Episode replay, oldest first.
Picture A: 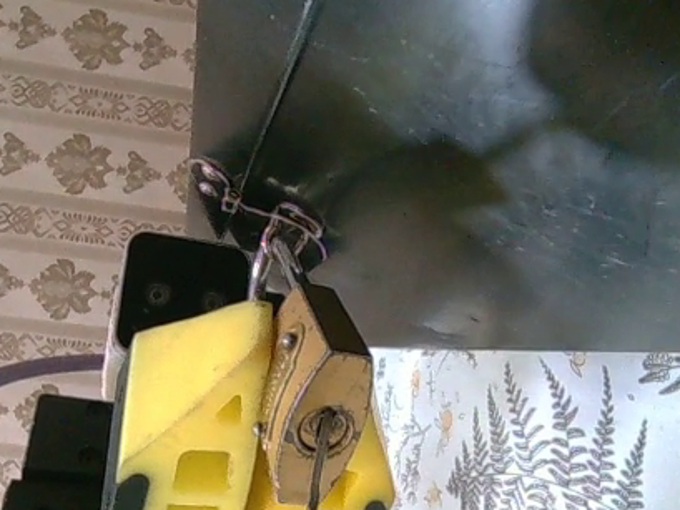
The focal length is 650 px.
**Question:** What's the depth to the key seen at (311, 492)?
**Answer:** The key seen at (311, 492) sits about 9.7 centimeters away.

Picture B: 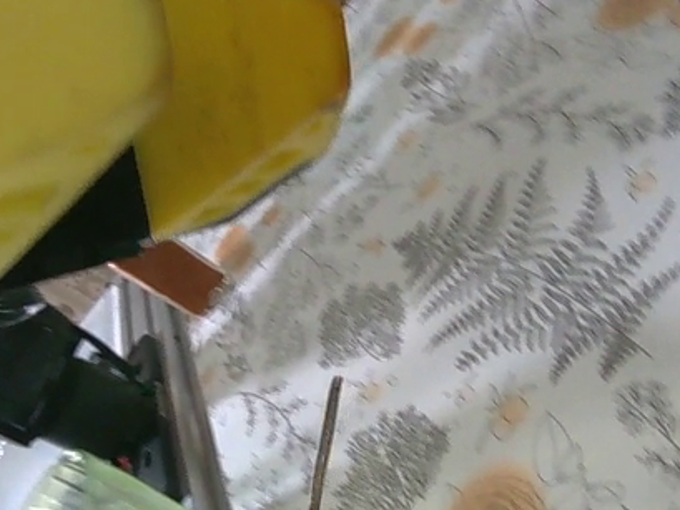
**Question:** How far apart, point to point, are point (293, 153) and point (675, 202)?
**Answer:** Straight line: 17.9 centimeters.

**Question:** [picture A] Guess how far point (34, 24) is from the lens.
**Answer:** Its depth is about 71.2 centimeters.

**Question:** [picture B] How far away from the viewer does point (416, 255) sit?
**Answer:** The depth is 33.7 centimeters.

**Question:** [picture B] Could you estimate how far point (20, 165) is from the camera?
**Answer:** It's roughly 7.1 centimeters from the lens.

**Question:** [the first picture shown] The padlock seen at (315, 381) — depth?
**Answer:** 9.8 centimeters, roughly.

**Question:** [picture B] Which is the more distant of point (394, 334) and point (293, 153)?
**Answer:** Looks like point (394, 334).

